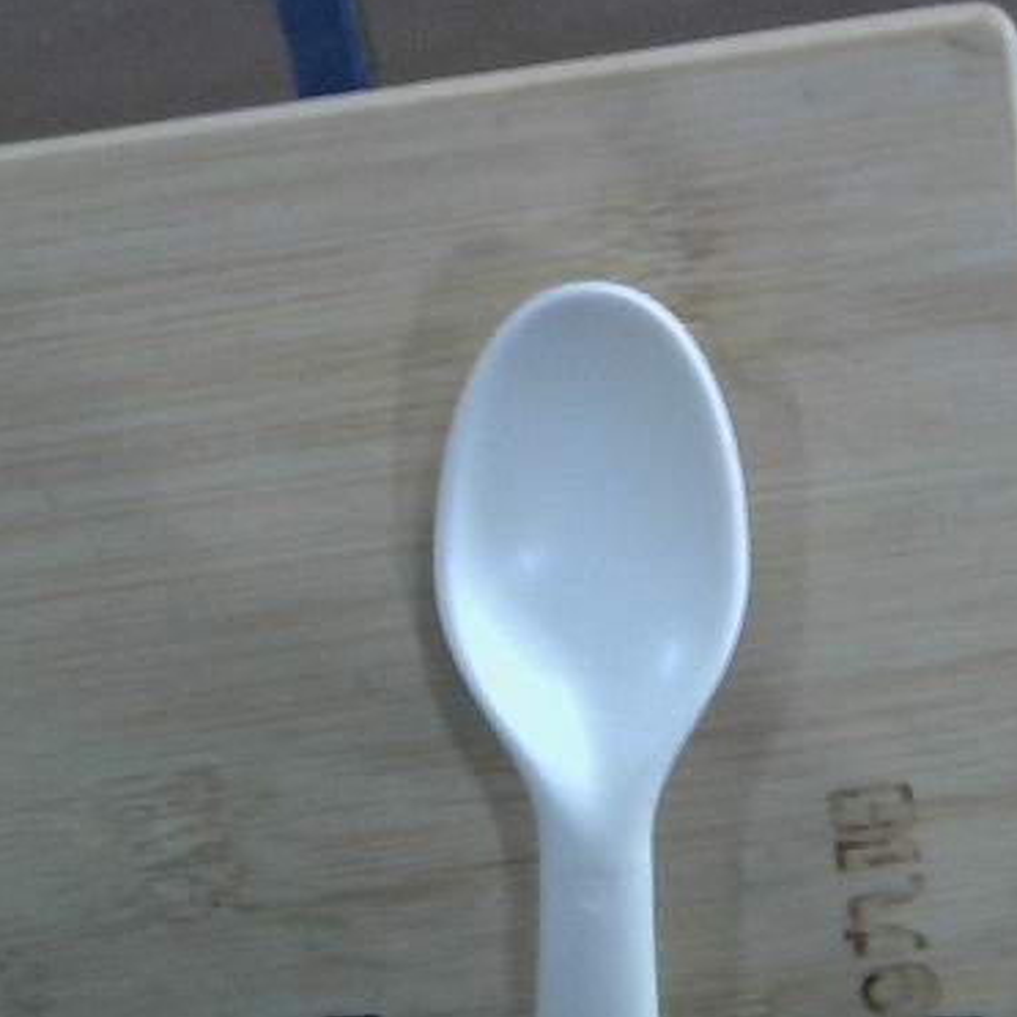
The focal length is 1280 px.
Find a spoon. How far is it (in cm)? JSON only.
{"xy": [590, 601], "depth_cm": 13.8}
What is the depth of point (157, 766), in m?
0.15
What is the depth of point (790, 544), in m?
0.14
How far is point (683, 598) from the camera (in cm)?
13.8
